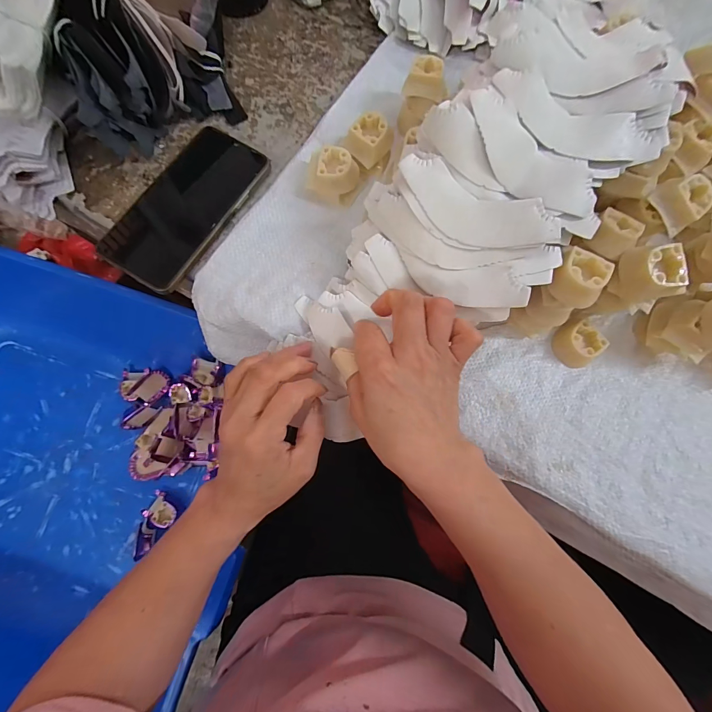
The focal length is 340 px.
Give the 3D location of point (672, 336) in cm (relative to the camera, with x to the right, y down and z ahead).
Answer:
(25.6, -1.6, 27.9)

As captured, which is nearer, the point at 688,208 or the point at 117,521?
the point at 688,208

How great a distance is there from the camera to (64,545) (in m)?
0.49

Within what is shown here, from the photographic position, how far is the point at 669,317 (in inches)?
11.27

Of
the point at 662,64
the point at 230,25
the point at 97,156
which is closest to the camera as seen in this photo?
the point at 662,64

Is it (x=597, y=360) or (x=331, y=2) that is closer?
(x=597, y=360)

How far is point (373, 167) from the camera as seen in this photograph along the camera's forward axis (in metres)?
0.33

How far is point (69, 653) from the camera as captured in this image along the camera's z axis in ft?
0.73

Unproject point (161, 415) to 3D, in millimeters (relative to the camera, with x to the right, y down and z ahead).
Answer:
(-285, 87, 504)

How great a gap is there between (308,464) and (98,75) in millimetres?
356

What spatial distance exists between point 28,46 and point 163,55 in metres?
0.10

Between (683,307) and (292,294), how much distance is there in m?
0.32

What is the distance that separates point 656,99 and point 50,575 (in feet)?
2.76

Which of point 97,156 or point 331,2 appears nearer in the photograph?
point 97,156

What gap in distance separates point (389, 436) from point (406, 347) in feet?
0.19

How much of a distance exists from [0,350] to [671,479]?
0.86m

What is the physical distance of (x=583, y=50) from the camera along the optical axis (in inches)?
9.54

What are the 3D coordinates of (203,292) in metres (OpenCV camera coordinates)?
(-0.135, -0.056, 0.305)

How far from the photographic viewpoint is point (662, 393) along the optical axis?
0.30 metres

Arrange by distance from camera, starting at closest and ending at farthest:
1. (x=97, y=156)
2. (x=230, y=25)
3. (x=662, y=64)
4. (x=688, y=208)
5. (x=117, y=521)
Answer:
1. (x=662, y=64)
2. (x=688, y=208)
3. (x=97, y=156)
4. (x=230, y=25)
5. (x=117, y=521)

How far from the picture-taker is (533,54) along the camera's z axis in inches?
9.37

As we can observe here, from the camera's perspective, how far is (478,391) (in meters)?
0.29

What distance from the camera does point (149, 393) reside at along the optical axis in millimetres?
508
